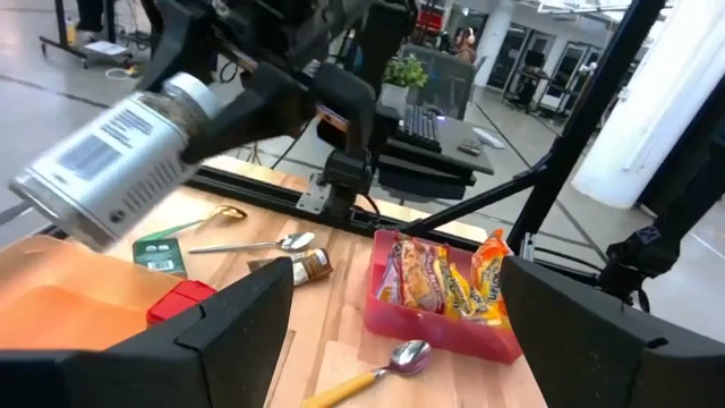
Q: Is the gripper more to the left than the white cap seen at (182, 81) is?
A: No.
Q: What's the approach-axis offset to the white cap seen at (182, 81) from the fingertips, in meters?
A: Around 0.13 meters.
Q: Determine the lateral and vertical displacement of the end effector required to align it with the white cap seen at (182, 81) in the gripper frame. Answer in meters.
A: Left 0.12 meters, up 0.05 meters.
